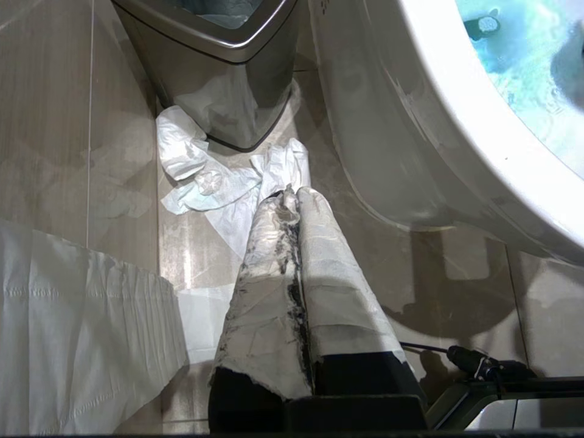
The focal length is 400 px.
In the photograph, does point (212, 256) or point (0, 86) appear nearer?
point (0, 86)

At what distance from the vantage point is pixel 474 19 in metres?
0.53

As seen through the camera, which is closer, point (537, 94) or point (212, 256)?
point (537, 94)

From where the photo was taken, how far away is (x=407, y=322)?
67.6 centimetres

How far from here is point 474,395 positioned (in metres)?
0.46

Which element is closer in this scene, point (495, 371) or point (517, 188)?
point (517, 188)

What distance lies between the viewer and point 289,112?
30.32 inches

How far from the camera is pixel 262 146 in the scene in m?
0.75

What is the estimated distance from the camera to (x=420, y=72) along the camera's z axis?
0.32 meters

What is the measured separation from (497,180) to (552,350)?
1.748ft

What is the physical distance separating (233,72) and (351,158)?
26.6 centimetres

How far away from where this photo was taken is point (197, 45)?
0.47 meters

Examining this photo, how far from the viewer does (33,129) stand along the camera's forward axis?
31.1 centimetres

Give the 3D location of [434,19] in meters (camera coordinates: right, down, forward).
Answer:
(0.114, -0.161, 0.331)

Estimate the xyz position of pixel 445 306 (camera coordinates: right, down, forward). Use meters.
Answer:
(0.256, 0.147, 0.688)

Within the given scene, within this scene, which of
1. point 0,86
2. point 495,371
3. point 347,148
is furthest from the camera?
point 347,148

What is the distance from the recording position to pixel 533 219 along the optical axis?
11.55 inches

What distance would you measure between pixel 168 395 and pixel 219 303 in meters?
0.16

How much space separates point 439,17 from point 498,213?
0.538 ft

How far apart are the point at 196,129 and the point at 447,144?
1.661 feet

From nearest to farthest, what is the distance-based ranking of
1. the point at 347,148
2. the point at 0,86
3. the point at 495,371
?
the point at 0,86, the point at 495,371, the point at 347,148

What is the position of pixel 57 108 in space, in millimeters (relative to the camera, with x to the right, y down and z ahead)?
(-223, -106, 358)

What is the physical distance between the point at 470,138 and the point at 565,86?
0.29 metres
